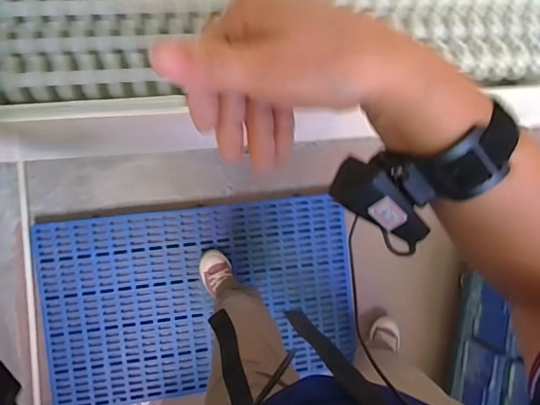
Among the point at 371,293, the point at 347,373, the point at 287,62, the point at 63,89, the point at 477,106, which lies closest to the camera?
the point at 287,62

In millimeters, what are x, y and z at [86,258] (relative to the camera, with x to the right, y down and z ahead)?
(-562, 171, 1191)

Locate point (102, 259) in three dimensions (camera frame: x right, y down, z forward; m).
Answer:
(-0.516, 0.177, 1.203)

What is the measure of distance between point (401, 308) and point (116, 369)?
96.3cm

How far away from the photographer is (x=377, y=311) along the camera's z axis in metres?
1.407

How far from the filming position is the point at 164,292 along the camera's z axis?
4.048ft

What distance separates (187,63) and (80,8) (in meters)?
0.290

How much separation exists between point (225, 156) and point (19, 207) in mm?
1179

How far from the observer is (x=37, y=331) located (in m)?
1.169

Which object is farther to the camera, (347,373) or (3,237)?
(3,237)

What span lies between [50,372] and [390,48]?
135.2cm

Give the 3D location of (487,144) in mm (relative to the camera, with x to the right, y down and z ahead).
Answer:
(112, -30, 210)

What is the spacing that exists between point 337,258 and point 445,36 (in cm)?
96.2

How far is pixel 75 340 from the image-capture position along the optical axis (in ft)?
3.879

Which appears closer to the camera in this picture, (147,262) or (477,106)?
(477,106)

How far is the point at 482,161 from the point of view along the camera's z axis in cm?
21.2

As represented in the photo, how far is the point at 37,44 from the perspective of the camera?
1.251ft

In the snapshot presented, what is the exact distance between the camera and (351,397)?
0.430m

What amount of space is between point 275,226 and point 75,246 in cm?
62.1

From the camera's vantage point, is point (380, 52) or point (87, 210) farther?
point (87, 210)

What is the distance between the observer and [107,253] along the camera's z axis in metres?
1.200

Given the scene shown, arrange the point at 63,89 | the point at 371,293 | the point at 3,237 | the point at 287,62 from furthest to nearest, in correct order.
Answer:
the point at 371,293, the point at 3,237, the point at 63,89, the point at 287,62

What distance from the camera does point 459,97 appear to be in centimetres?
20.3
